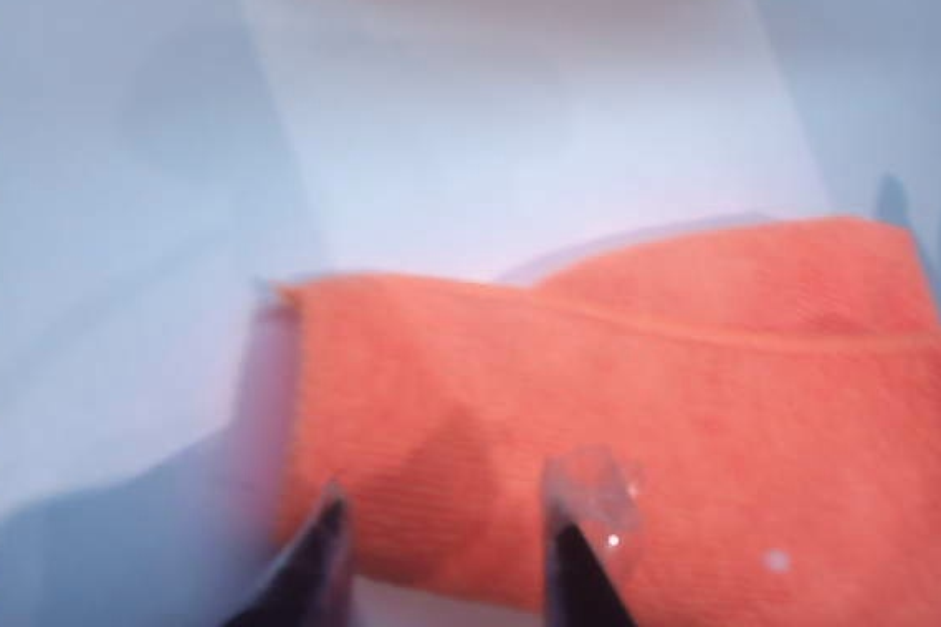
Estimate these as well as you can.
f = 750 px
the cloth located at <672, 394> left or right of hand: Right
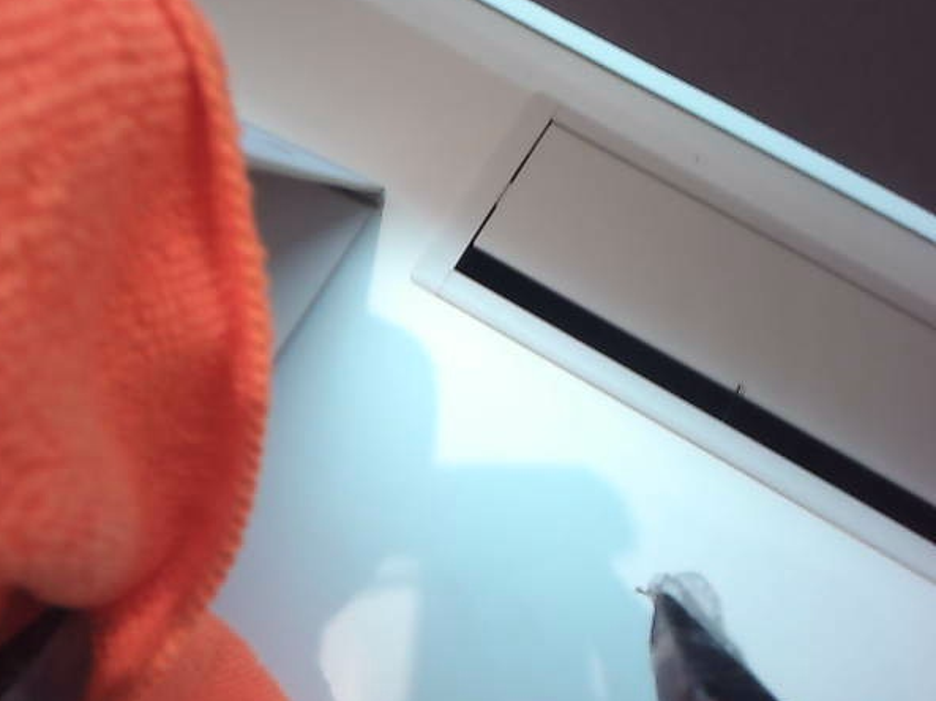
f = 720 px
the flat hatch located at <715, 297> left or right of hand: Right
